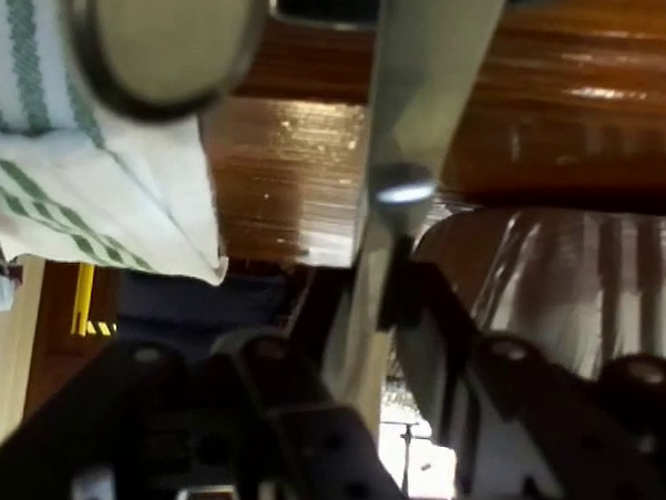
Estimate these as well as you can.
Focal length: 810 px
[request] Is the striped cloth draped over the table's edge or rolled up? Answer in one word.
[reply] Draped
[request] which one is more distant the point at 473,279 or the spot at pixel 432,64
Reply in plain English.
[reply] Out of the point at 473,279 and the spot at pixel 432,64, the one further from the camera is the point at 473,279.
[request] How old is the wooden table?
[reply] I can't tell the table's age from this photo.
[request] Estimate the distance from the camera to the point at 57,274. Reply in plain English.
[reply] From the lens, the point at 57,274 is about 555.3 centimetres away.
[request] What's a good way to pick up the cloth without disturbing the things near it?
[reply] Pinch its loose hanging corner and lift it slowly, keeping clear of the metallic objects beside it.
